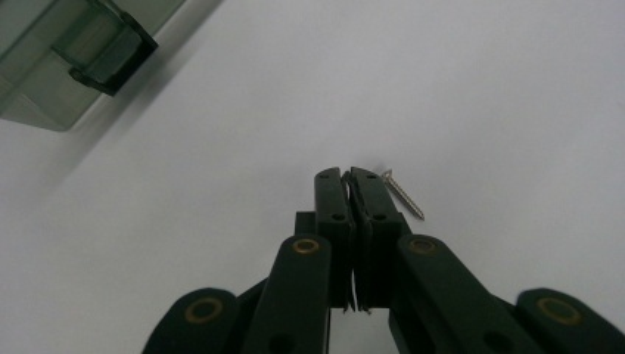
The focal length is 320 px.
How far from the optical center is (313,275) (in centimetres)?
6.2

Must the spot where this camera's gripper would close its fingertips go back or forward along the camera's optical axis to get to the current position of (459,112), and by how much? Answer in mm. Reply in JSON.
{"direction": "forward", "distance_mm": 18}

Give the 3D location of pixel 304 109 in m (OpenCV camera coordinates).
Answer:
(-0.003, -0.027, 0.129)

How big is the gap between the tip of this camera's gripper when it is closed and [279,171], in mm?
29

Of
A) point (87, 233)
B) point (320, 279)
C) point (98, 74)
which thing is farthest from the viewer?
point (87, 233)

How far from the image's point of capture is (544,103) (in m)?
0.133

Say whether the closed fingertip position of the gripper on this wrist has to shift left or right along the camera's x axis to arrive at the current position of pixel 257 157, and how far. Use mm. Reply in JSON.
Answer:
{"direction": "left", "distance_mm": 32}

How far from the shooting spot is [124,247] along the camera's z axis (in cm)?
12.4

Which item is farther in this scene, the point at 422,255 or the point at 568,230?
the point at 568,230

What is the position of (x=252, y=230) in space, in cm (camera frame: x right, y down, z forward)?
(-2.4, 2.1, 12.6)

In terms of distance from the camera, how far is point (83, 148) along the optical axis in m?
0.125

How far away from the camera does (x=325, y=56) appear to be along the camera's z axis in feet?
0.429

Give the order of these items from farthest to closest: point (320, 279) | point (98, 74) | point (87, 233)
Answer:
point (87, 233) → point (98, 74) → point (320, 279)

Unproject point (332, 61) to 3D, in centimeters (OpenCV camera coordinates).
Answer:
(0.8, -4.7, 13.1)

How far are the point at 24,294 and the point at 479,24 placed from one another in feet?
0.694

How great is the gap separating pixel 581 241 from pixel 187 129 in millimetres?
166

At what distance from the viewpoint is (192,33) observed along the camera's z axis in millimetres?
129

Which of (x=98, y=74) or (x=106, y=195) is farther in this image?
(x=106, y=195)

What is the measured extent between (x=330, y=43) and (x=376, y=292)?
0.099 m

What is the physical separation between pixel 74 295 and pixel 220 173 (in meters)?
0.073

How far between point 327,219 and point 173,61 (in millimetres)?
97

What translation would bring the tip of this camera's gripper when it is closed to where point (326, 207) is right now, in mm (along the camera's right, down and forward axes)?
(-6, 0, -31)

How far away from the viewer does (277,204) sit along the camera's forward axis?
0.127 metres

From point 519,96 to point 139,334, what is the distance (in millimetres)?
180

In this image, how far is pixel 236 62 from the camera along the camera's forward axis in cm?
12.9

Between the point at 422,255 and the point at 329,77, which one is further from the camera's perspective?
the point at 329,77

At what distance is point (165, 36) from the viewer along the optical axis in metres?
0.129
